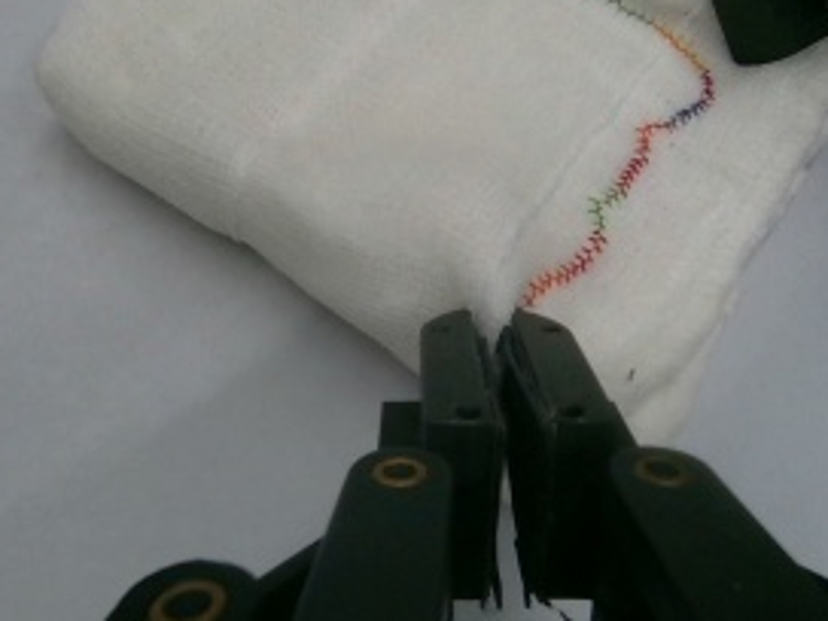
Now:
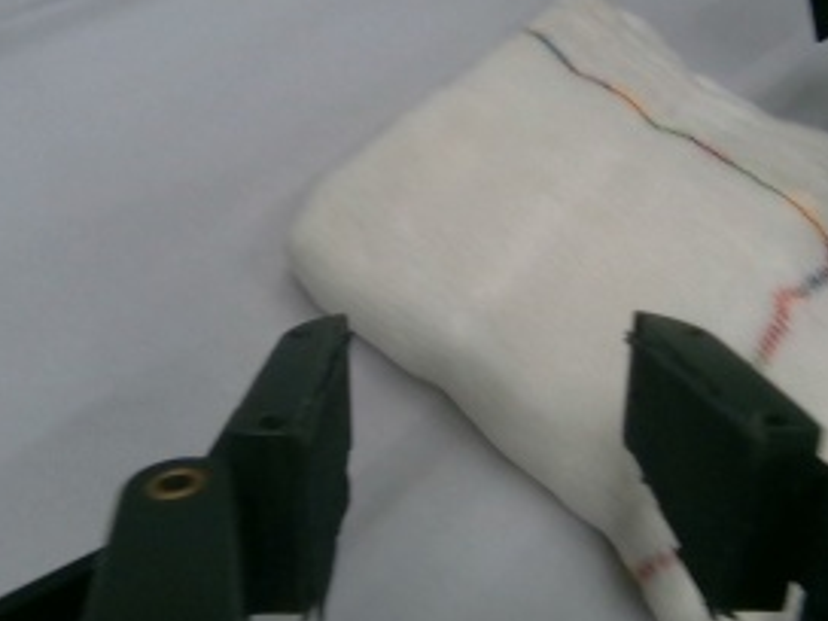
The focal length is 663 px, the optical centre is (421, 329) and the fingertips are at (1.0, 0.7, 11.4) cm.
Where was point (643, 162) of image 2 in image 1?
out of view
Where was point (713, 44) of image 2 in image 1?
out of view
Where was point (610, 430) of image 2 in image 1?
[433, 274]
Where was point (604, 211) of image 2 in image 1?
[433, 30]
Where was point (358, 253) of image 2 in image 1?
[119, 76]
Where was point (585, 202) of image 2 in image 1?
[411, 19]
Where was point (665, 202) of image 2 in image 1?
[508, 21]
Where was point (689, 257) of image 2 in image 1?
[537, 82]
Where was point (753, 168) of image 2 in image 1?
out of view
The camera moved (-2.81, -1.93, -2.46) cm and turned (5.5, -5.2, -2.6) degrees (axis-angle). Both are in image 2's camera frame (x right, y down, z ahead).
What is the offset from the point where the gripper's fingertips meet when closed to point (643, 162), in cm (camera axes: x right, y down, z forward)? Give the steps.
Match in image 1: out of view, so can't triangulate
Depth by eye: about 17.8 cm
Right of the camera = (x - centre x) * depth / focal length = (643 - 421) * 17.8 / 663 = 6.0 cm
Down from the camera = (y - centre y) * depth / focal length = (162 - 329) * 17.8 / 663 = -4.5 cm
From the fingertips = (right, down, depth) - fingertips = (6.0, -4.5, 17.8) - (1.0, 0.7, 11.4) = (5.0, -5.2, 6.4) cm
Between the fingers? no
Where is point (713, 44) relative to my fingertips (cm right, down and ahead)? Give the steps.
Match in image 1: out of view, so can't triangulate
Depth by eye: about 23.9 cm
Right of the camera = (x - centre x) * depth / focal length = (713 - 421) * 23.9 / 663 = 10.5 cm
Down from the camera = (y - centre y) * depth / focal length = (44 - 329) * 23.9 / 663 = -10.3 cm
From the fingertips = (right, down, depth) - fingertips = (10.5, -10.3, 23.9) - (1.0, 0.7, 11.4) = (9.5, -11.0, 12.5) cm
Between the fingers? no
